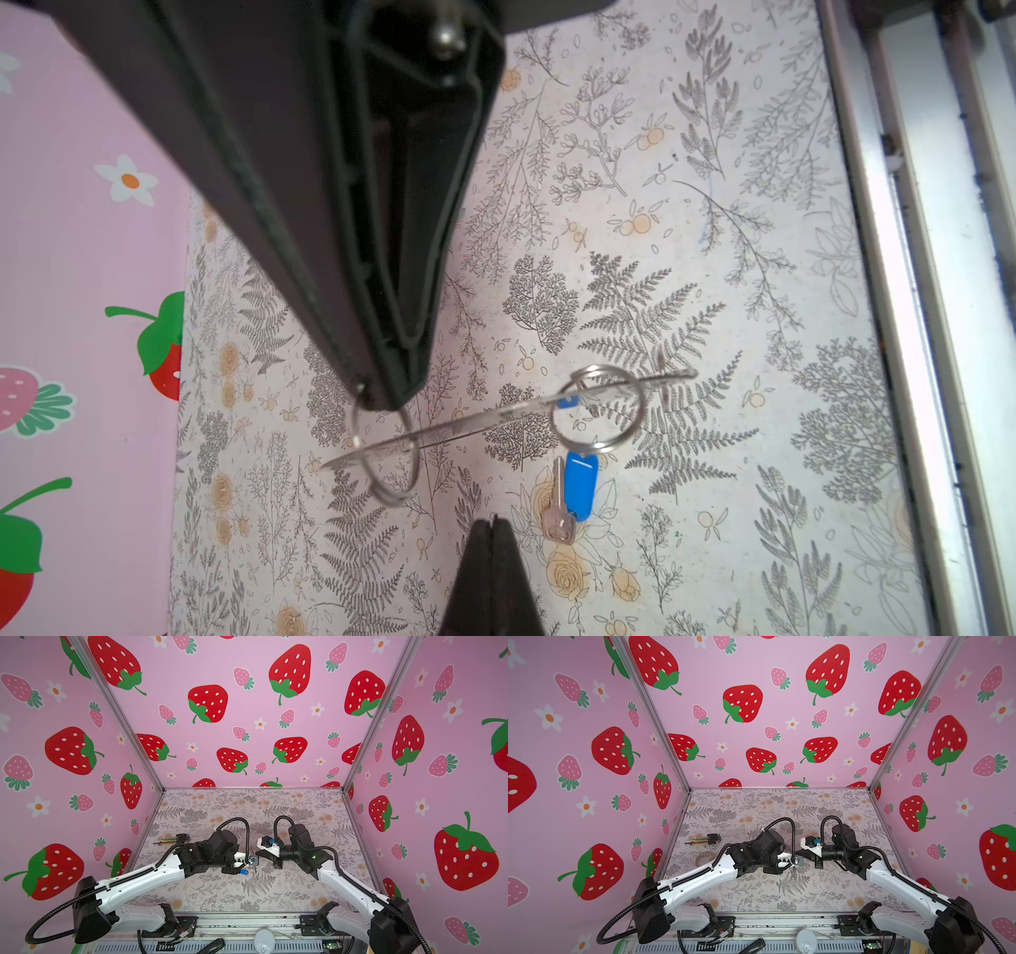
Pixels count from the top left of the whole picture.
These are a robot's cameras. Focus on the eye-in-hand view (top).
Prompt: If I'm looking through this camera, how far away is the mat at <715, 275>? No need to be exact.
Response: 22 cm.

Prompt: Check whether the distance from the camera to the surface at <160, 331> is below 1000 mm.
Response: Yes.

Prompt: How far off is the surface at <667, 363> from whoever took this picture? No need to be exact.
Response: 23 cm.

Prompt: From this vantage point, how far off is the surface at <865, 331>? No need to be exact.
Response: 19 cm.

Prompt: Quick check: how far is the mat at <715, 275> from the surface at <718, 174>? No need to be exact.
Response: 6 cm.

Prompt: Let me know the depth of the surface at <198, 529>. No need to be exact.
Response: 44 cm.

